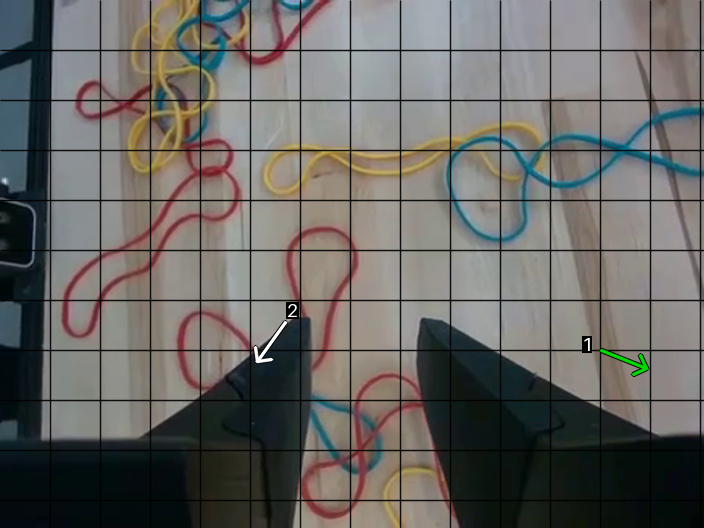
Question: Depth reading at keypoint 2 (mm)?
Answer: approximately 81 mm

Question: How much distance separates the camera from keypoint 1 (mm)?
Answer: approximately 205 mm

